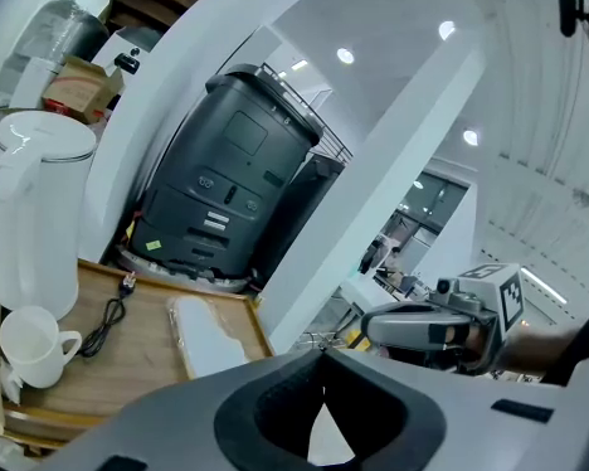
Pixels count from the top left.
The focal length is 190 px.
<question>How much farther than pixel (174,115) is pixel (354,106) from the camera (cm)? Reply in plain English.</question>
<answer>Relative to the camera, pixel (354,106) is deeper than pixel (174,115) by 437.1 cm.</answer>
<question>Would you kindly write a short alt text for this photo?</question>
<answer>A tilted wrist-camera view shows a white mug, a white kettle, a black cable and a plastic-wrapped white item, with a large dark case behind them and another hand-held gripper to the right.</answer>
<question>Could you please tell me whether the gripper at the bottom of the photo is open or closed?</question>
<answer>The gripper appears to be closed, with its dark fingers meeting at the tips.</answer>
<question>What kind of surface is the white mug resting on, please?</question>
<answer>A brown, wood-look surface with a raised edge.</answer>
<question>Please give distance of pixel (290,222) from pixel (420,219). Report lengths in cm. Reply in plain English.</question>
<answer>Measured in 3D, the distance from pixel (290,222) to pixel (420,219) is 643.8 cm.</answer>
